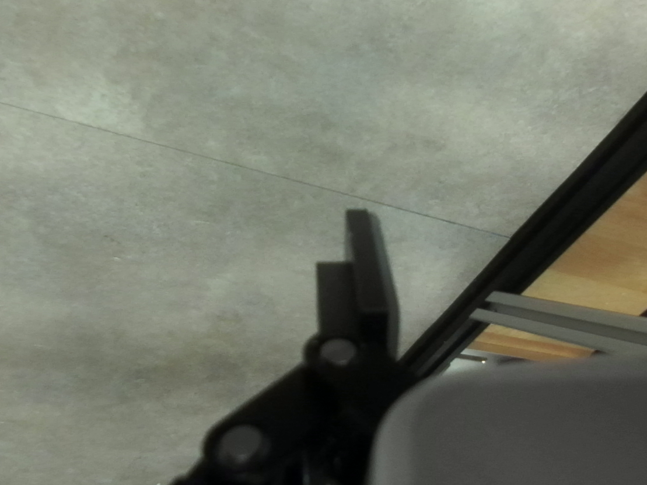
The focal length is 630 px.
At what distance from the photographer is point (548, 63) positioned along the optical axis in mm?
285

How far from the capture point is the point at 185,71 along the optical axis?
26.8 centimetres

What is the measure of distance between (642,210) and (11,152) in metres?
0.35

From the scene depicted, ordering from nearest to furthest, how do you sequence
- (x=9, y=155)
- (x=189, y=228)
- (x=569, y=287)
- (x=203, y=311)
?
(x=9, y=155)
(x=189, y=228)
(x=203, y=311)
(x=569, y=287)

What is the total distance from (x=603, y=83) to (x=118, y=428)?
407 mm

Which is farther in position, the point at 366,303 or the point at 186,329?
the point at 186,329

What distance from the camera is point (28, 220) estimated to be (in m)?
0.32

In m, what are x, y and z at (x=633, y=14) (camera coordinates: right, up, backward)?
(0.136, 0.100, -0.272)

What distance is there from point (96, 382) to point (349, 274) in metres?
0.36

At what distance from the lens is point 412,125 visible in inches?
11.94

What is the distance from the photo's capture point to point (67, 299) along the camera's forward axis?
1.213 feet

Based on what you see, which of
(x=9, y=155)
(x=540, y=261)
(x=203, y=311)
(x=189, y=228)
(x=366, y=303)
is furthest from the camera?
(x=203, y=311)

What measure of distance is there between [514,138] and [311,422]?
0.25m

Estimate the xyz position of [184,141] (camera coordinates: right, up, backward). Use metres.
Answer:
(-0.065, 0.047, -0.295)

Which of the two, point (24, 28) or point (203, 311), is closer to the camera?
point (24, 28)

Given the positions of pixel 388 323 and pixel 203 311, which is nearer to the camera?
pixel 388 323

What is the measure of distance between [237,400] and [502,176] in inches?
10.29

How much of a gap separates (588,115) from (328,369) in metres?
0.26

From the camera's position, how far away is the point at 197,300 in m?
0.38

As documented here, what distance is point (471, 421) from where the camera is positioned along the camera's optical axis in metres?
0.08

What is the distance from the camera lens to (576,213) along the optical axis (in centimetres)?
34.2

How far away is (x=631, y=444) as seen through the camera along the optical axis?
0.07m

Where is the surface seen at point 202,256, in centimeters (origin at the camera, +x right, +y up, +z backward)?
(-6.8, -0.8, -35.5)
